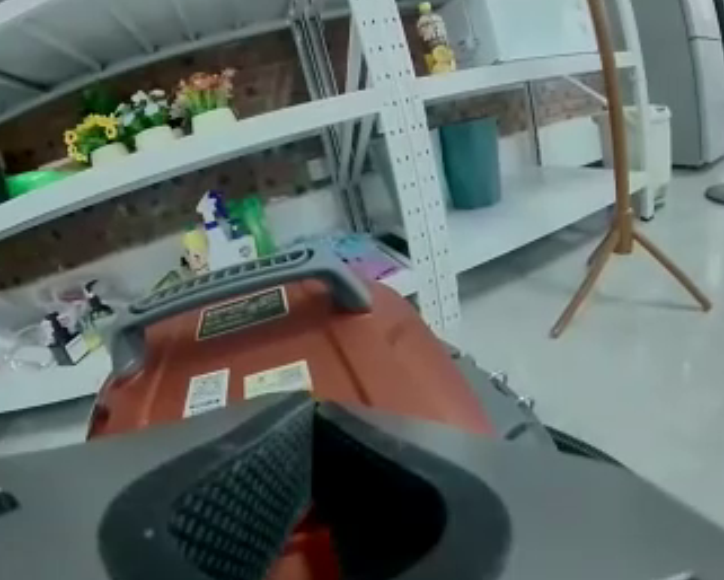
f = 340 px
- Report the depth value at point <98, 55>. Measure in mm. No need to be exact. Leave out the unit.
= 748
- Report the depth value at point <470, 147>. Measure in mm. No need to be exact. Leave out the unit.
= 993
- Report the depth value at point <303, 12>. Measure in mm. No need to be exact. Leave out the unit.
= 954
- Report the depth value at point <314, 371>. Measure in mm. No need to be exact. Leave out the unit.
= 150
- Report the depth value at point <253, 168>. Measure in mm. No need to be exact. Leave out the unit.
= 1221
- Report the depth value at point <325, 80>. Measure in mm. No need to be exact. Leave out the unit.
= 1095
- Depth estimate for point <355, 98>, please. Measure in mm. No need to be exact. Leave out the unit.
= 632
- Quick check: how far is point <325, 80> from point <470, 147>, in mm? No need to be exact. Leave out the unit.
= 582
